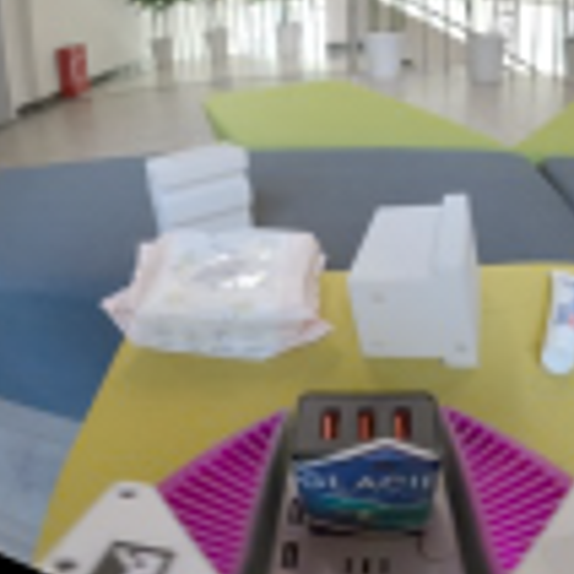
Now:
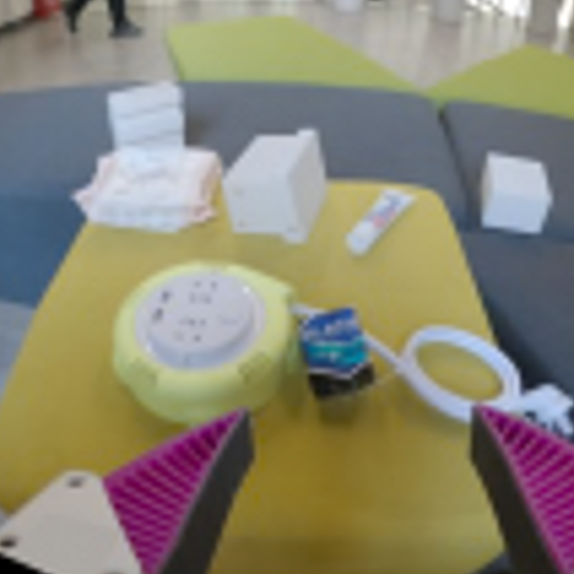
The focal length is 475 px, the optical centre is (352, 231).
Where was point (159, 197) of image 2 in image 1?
[240, 308]
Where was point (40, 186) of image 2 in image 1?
[68, 279]
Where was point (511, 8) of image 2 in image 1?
[546, 64]
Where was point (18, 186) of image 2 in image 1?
[34, 281]
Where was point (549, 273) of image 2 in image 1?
out of view
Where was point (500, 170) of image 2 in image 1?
out of view
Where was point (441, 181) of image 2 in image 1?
out of view
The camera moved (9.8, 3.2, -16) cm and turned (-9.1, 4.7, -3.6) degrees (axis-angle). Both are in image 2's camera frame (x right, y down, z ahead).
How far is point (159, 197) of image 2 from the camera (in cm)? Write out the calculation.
Match in image 1: (240, 308)
Lens distortion: too large to triangulate
Depth ≈ 45.5 cm
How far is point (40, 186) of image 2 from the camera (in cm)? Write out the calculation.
Match in image 1: (68, 279)
Lens distortion: too large to triangulate
Depth ≈ 61.6 cm
